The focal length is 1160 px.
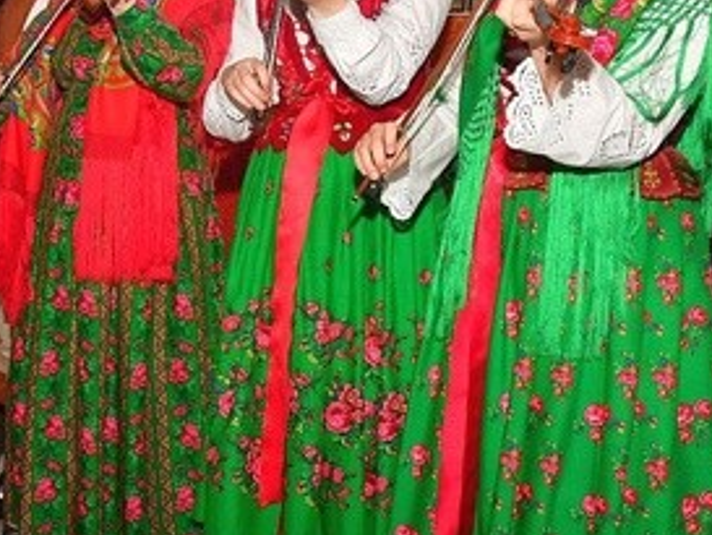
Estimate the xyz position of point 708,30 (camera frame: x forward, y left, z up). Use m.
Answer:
(1.63, -0.46, 0.32)

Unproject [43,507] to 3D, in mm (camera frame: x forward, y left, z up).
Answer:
(2368, 648, -500)

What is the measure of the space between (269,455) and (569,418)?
0.59 m

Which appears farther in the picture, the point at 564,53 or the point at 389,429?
the point at 389,429

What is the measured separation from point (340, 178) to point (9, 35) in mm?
1040

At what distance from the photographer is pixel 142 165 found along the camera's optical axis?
2.26 m

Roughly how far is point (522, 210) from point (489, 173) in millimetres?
84

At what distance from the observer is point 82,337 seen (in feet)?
7.55

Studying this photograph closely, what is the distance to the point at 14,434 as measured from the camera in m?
2.37

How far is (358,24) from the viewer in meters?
1.78

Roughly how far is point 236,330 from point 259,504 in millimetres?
322

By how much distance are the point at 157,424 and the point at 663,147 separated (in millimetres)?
1150

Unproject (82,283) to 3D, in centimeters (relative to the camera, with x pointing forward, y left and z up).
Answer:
(227, 54, -3)

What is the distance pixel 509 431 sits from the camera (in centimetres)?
175

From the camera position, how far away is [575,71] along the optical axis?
5.06 feet

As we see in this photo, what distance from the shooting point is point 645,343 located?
5.51ft

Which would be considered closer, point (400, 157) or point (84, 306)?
point (400, 157)

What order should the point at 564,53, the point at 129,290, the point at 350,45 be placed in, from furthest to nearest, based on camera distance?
1. the point at 129,290
2. the point at 350,45
3. the point at 564,53

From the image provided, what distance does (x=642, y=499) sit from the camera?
1699mm

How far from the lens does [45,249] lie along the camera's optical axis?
2.31 meters

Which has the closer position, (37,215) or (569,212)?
(569,212)

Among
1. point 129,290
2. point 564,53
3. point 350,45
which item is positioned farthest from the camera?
point 129,290

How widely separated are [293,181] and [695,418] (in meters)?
0.73
